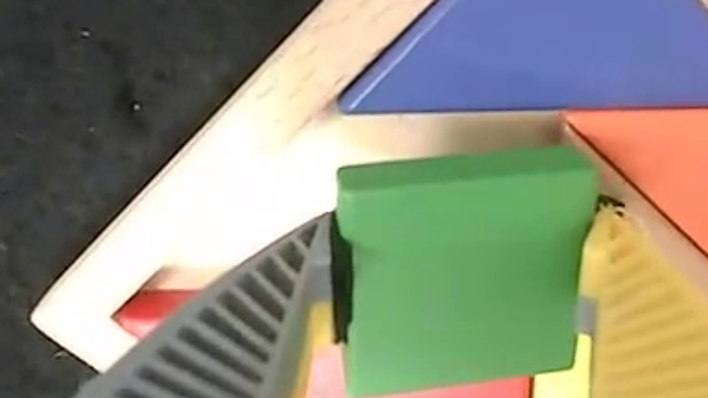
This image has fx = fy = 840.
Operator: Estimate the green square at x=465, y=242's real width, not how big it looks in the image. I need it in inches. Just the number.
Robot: 1.3
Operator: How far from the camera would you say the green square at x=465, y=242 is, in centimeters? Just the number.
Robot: 11.7
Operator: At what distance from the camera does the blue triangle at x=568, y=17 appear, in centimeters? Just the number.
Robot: 11.8
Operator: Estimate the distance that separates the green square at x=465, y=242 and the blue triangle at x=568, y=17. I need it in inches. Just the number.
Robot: 1.4
